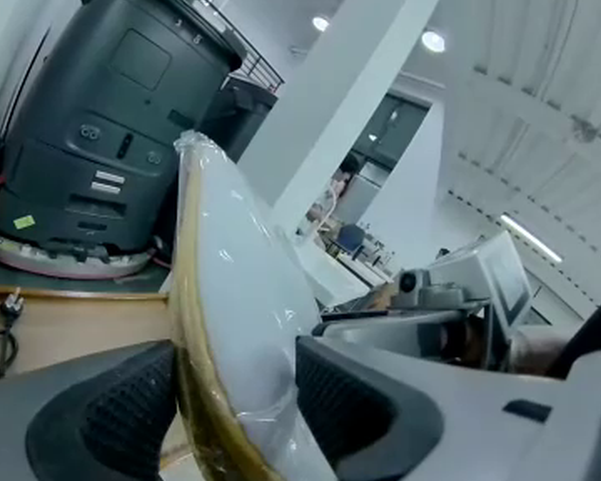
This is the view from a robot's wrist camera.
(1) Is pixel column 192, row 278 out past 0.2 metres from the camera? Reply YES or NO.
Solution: NO
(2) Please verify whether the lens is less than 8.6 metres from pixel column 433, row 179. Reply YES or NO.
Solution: YES
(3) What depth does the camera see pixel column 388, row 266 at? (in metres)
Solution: Close to 5.27 metres.
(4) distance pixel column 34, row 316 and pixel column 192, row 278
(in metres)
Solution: I'd say 0.36 metres.
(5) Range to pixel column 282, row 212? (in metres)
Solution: Somewhere near 0.82 metres.
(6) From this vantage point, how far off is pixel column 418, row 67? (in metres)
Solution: 4.52 metres.
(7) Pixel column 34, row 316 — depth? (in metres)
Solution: 0.23 metres or so.
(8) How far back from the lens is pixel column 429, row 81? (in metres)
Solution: Roughly 4.74 metres from the viewpoint.
